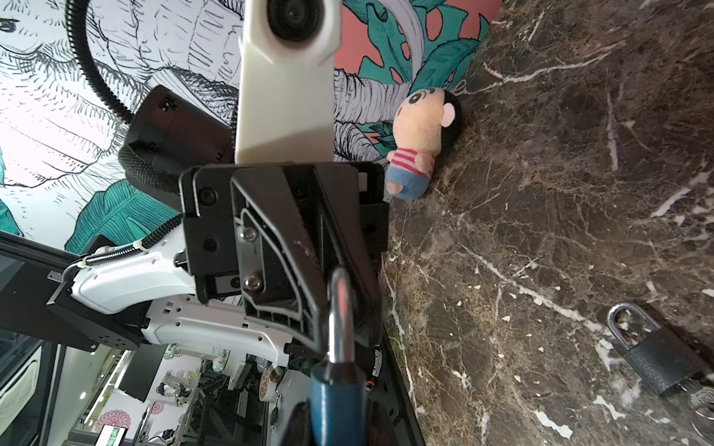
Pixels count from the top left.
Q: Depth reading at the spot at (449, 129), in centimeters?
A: 50.9 cm from the camera.
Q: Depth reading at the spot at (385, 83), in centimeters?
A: 63.8 cm from the camera.
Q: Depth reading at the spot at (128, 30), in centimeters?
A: 51.6 cm from the camera.
